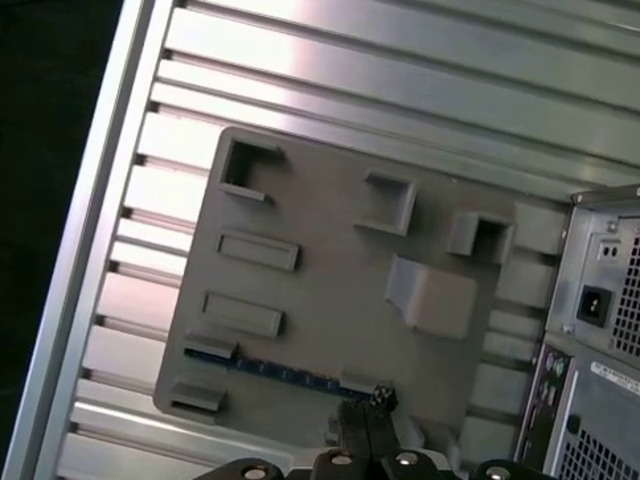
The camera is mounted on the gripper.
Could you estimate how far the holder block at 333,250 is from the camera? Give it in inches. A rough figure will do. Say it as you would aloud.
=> Fifteen inches
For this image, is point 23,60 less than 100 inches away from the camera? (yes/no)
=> Yes
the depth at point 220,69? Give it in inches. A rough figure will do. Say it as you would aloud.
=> Fifteen inches
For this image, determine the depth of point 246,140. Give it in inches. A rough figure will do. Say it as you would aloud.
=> Thirteen inches
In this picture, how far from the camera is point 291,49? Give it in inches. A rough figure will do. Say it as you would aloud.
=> Fifteen inches
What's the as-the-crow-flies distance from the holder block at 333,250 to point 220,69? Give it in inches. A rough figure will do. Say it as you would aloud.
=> Six inches
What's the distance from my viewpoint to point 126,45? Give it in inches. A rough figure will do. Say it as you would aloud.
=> Fifteen inches
